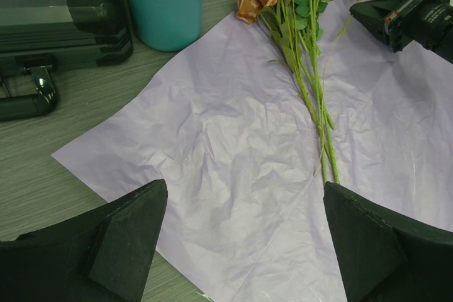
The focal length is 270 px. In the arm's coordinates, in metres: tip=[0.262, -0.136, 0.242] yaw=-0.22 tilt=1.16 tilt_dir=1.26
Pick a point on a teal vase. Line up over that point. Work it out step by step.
Teal vase: at (166, 19)
Going straight down, the gripper lands at: (211, 210)
Offset right in the image ≈ -0.070 m
Offset up in the image ≈ 0.227 m
Image right, in the arm's axes = (cos(yaw), sin(yaw)) = (cos(-0.22), sin(-0.22)) = (0.976, -0.218)
Image up, in the arm's axes = (-sin(yaw), cos(yaw)) = (0.218, 0.976)
Move = offset right * image right + offset up * image up = -0.070 * (0.976, -0.218) + 0.227 * (0.218, 0.976) = (-0.019, 0.237) m
Goal = tip + move = (0.262, -0.136) + (-0.019, 0.237) = (0.243, 0.101) m
Distance to move = sqrt((-0.019)^2 + 0.237^2) = 0.238 m
Lined up before the move (within 0.02 m)? 0.238 >= 0.02, so no
